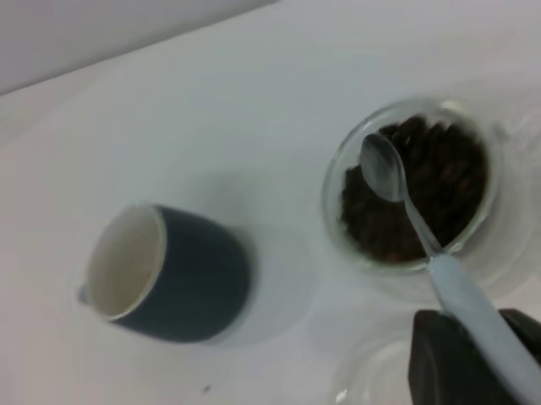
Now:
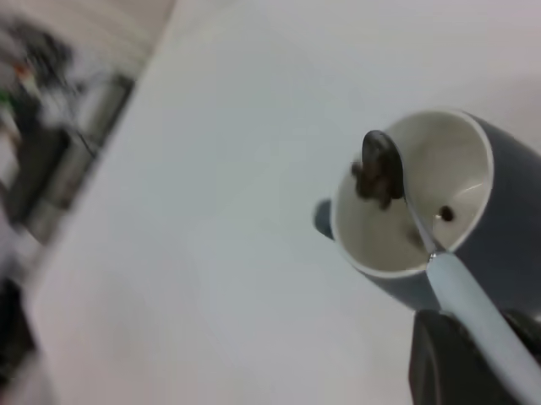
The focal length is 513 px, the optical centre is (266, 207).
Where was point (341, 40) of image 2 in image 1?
[101, 163]
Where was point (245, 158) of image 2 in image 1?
[41, 268]
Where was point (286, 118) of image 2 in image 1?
[69, 229]
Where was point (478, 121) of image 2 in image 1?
[159, 209]
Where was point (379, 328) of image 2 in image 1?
[154, 366]
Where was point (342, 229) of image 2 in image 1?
[95, 296]
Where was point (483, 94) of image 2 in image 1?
[192, 188]
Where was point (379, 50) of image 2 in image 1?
[128, 167]
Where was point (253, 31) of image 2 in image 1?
[33, 163]
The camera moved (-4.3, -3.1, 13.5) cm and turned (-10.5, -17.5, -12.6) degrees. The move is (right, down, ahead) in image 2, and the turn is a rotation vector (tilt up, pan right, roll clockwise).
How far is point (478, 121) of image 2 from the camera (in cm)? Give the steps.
Match in image 1: (159, 209)
Lens distortion: small
Without the rotation = (159, 209) rotated by (10.5, 17.5, 12.6) degrees = (329, 108)
Disparity in x = 329 - 478 = -149 px
Pixels from centre = 329 - 266 = 63 px
Depth = (focal length * move right - pixels from centre * move ahead) / disparity = (513 * (-4.3) - 63 * 13.5) / (-149) = (-2205.9 - 850.5) / (-149) = -3056.4 / (-149) = 20.5 cm
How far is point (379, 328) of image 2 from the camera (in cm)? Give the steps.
Match in image 1: (154, 366)
Lens distortion: small
Without the rotation = (154, 366) rotated by (10.5, 17.5, 12.6) degrees = (293, 255)
Disparity in x = 293 - 379 = -86 px
Pixels from centre = 293 - 266 = 27 px
Depth = (focal length * move right - pixels from centre * move ahead) / disparity = (513 * (-4.3) - 27 * 13.5) / (-86) = (-2205.9 - 364.5) / (-86) = -2570.4 / (-86) = 29.9 cm
